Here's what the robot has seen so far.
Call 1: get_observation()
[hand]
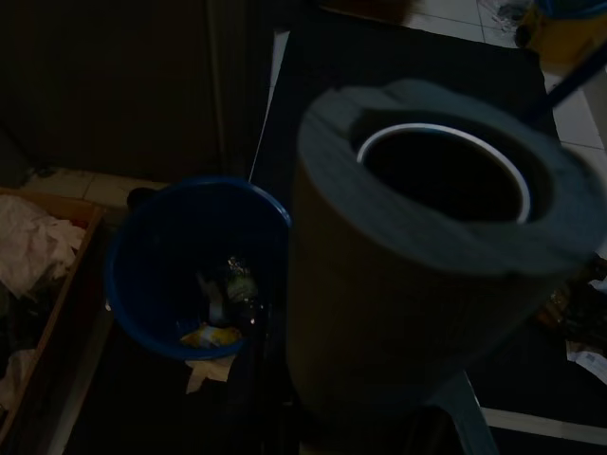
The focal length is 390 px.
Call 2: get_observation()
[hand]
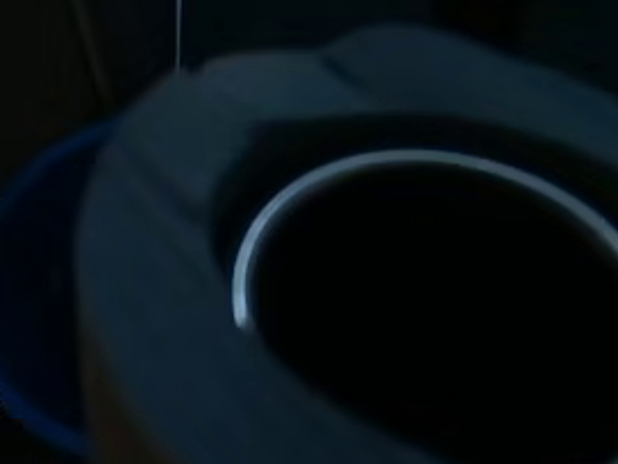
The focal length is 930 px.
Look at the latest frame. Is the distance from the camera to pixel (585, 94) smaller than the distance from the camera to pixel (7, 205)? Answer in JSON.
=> {"result": true}
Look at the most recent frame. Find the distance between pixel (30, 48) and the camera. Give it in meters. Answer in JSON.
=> {"result_m": 0.797}
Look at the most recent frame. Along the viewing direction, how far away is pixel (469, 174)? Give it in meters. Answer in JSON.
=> {"result_m": 0.063}
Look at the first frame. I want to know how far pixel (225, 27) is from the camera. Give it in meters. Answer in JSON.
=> {"result_m": 0.531}
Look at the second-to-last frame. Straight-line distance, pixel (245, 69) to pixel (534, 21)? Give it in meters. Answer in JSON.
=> {"result_m": 1.178}
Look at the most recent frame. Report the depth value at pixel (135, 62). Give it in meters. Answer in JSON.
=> {"result_m": 0.830}
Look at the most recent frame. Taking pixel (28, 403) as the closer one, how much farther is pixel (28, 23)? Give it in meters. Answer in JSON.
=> {"result_m": 0.207}
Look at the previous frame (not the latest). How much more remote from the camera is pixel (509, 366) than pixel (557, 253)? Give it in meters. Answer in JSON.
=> {"result_m": 0.737}
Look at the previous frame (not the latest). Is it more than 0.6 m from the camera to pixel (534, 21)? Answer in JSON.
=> {"result": true}
